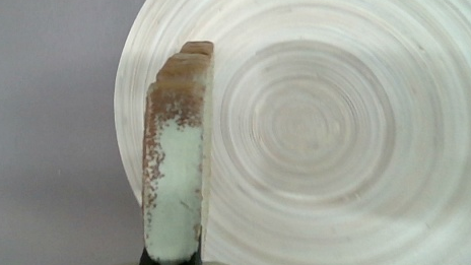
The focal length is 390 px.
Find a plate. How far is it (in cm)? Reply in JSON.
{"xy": [382, 111], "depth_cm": 27.8}
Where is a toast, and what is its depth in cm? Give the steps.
Position in the image: (177, 151)
Endpoints: (143, 185), (203, 188)
Size in the image = sqrt((203 - 143)^2 + (188 - 185)^2) = 60 px
Physical size ≈ 1.9 cm
Distance = focal length * physical size / size in the image = 390 * 1.9 / 60 = 12.3 cm
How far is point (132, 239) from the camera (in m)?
0.40
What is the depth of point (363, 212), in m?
0.29
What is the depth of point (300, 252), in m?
0.32
